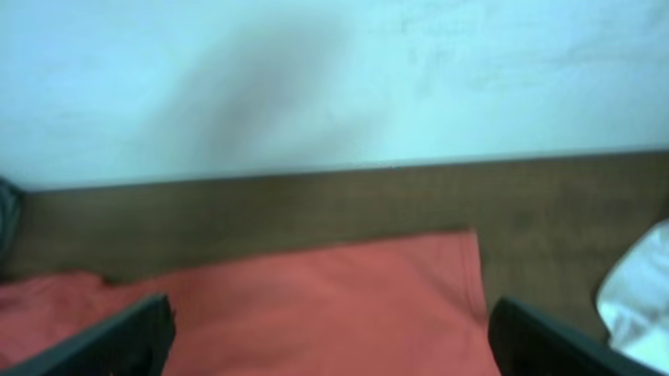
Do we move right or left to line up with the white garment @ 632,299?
right

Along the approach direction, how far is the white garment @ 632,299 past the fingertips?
About 131 millimeters.

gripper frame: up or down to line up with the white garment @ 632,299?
Down.

